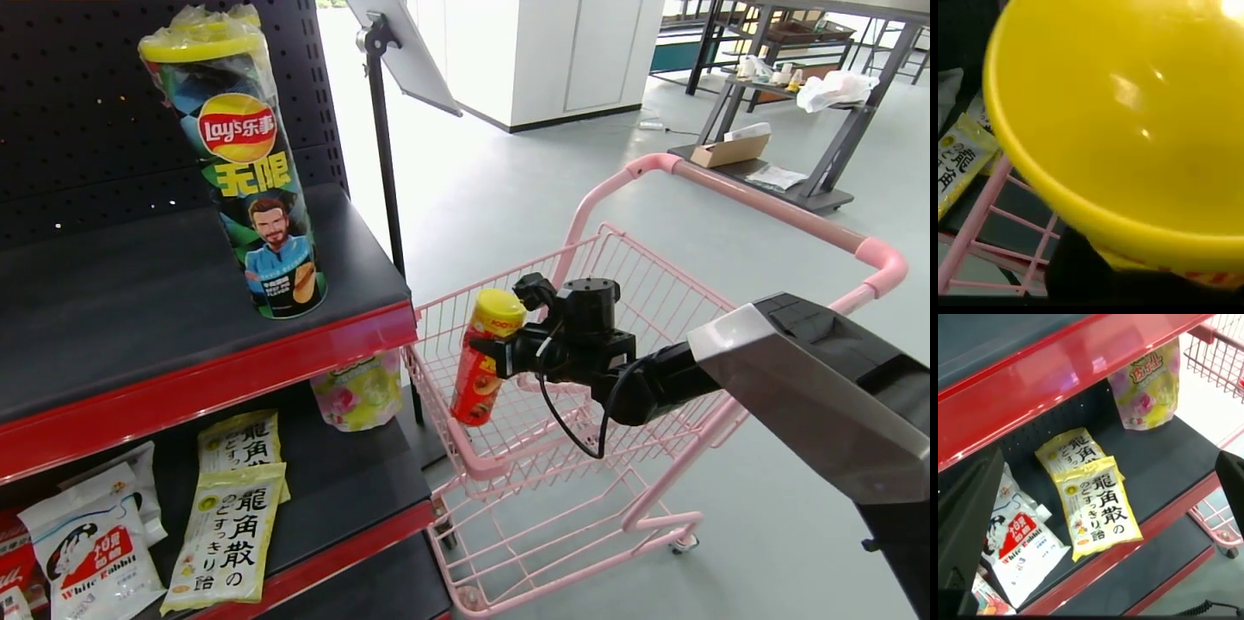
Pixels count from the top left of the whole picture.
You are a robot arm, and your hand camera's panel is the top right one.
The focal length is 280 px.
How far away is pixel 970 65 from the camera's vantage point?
586mm

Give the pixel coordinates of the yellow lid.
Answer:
[1199,119]

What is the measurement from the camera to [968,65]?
589 millimetres

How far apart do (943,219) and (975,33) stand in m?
0.309

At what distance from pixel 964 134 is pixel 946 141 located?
0.034m

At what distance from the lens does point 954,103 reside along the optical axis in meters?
0.605

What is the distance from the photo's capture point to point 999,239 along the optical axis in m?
0.409

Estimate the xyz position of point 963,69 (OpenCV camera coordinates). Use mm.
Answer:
(-252, -167, 606)

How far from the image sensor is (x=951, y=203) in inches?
17.91

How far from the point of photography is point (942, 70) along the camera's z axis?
63.4cm

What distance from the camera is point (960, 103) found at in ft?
1.971

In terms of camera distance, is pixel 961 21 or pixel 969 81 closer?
pixel 961 21

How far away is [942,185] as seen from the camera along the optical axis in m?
0.467

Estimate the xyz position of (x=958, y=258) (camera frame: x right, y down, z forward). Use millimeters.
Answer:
(-69, 56, 159)

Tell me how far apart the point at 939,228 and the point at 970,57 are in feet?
1.025

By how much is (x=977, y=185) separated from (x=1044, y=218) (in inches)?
5.38
